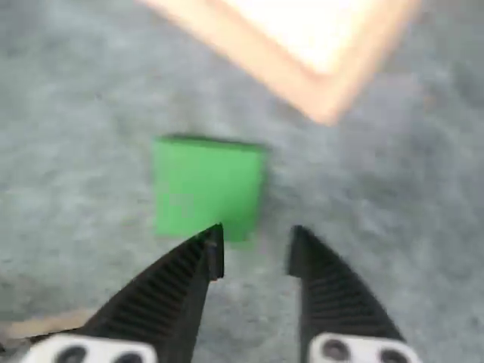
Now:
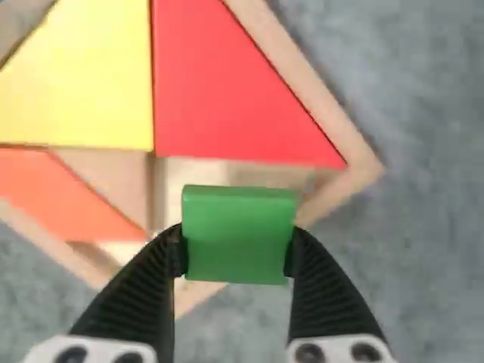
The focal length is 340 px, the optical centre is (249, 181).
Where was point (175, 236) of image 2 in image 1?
on the gripper
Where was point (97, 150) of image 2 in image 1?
out of view
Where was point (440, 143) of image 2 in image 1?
out of view
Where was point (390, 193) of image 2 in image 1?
out of view
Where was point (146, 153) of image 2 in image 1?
out of view
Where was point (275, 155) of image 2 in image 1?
out of view
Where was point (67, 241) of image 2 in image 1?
out of view
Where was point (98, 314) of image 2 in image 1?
on the gripper
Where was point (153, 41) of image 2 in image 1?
out of view
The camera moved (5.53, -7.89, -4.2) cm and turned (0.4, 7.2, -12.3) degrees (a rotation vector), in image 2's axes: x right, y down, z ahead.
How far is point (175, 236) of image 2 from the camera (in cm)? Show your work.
In image 1: it moves with the camera, so can't triangulate
Depth by eye ≈ 10.9 cm
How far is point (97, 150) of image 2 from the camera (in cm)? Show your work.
In image 1: out of view, so can't triangulate
Depth by eye ≈ 11.7 cm
